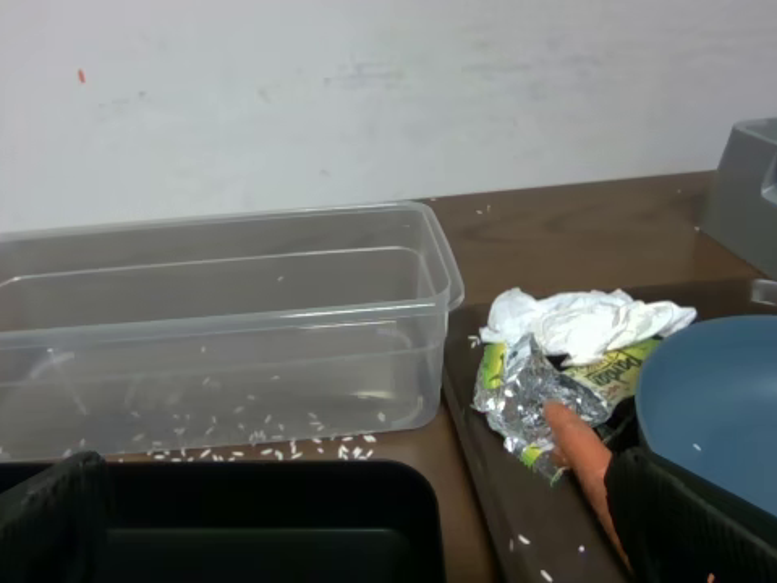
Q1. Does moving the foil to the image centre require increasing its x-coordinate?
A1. no

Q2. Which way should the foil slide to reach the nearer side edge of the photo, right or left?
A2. right

